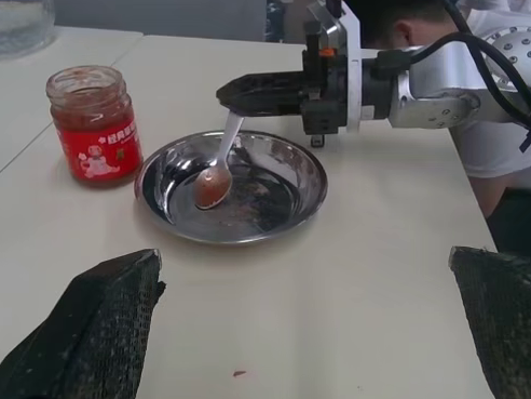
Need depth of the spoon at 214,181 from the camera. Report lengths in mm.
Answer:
Roughly 333 mm
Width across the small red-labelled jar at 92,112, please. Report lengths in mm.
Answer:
Roughly 56 mm
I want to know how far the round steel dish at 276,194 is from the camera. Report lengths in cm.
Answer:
Roughly 33.4 cm
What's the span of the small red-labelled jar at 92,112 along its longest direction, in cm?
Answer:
Roughly 9.0 cm
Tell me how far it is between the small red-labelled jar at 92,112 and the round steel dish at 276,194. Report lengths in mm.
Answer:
Roughly 146 mm
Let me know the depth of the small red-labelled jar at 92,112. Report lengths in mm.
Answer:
Roughly 299 mm
